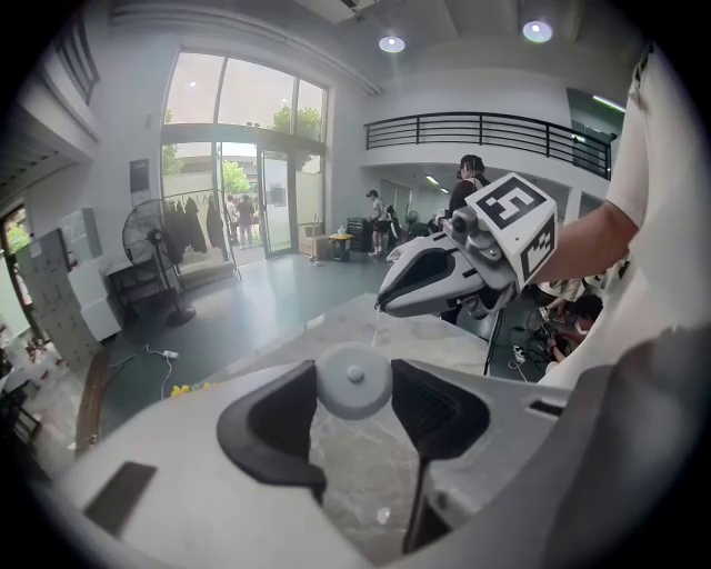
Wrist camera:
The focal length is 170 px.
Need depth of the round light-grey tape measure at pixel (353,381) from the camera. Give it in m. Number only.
0.09
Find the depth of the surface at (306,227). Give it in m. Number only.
3.98
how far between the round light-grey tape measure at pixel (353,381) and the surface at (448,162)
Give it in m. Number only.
4.68
